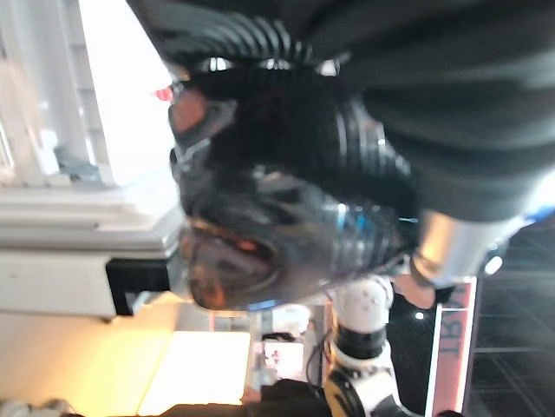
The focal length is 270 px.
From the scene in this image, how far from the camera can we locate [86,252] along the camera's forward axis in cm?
21.9

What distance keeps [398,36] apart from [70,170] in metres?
0.347

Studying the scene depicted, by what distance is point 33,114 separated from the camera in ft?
0.862

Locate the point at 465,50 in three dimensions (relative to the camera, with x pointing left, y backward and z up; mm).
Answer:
(-31, -47, 30)

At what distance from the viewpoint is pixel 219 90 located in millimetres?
86

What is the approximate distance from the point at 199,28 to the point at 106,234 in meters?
0.211

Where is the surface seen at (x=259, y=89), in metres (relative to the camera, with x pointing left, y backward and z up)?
(0.008, -0.086, 0.042)

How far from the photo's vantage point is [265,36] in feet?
0.235

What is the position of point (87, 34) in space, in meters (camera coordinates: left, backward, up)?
(0.181, -0.249, 0.175)

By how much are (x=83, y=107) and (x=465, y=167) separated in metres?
0.331

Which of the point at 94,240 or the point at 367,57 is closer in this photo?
the point at 367,57

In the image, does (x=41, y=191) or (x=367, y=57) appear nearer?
(x=367, y=57)

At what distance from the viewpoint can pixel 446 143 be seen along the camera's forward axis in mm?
61

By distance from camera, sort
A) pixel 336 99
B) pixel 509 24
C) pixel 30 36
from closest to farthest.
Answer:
pixel 509 24 < pixel 336 99 < pixel 30 36

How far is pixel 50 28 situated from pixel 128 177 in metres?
0.147

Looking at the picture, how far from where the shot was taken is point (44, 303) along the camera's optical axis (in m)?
0.219

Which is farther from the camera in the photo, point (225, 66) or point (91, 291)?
point (91, 291)

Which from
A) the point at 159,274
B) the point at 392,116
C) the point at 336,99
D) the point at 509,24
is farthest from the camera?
the point at 159,274

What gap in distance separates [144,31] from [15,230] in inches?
10.44

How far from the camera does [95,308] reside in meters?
0.219

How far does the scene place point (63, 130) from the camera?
0.276 m

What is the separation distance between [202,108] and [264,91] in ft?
0.068

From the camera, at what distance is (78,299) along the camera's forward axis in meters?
0.217
